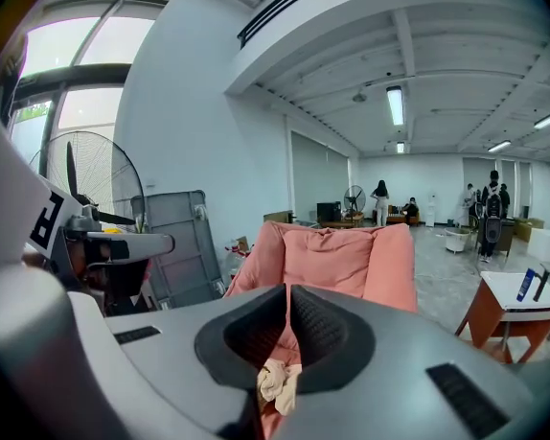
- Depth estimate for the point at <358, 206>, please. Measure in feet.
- 12.0 ft
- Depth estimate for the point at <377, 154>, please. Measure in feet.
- 13.5 ft
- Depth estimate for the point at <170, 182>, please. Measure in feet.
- 4.2 ft
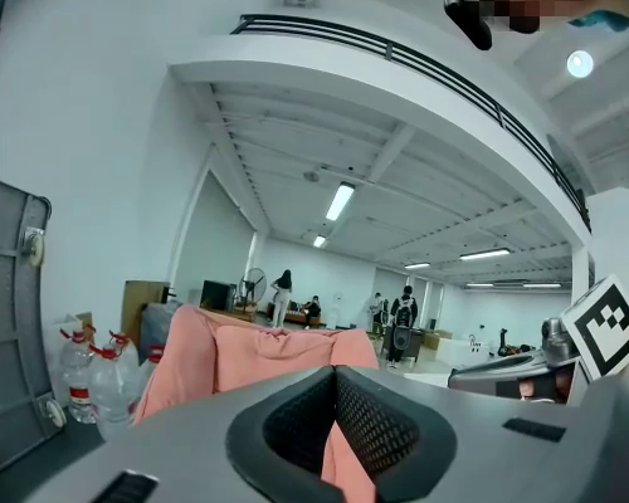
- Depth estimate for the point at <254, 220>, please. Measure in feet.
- 15.7 ft
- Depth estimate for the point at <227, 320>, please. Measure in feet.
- 1.8 ft
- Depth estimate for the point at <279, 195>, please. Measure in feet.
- 12.6 ft
